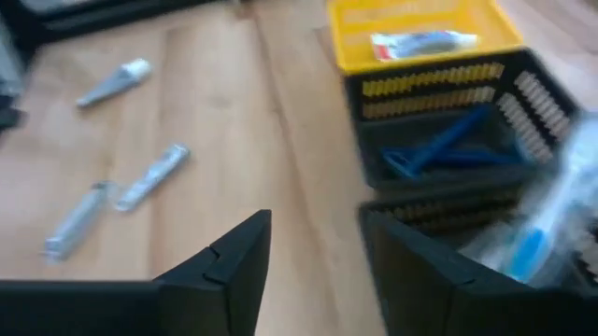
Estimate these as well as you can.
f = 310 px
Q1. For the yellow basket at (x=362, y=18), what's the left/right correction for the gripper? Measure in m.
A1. Right 0.060 m

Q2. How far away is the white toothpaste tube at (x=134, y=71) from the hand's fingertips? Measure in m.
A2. 0.358 m

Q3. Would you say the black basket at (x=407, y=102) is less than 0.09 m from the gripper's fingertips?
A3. No

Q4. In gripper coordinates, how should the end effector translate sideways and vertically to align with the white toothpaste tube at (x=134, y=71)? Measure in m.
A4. Left 0.208 m and up 0.039 m

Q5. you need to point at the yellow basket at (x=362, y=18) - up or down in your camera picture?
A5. Up

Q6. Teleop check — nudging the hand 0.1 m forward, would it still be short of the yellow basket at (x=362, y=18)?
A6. Yes

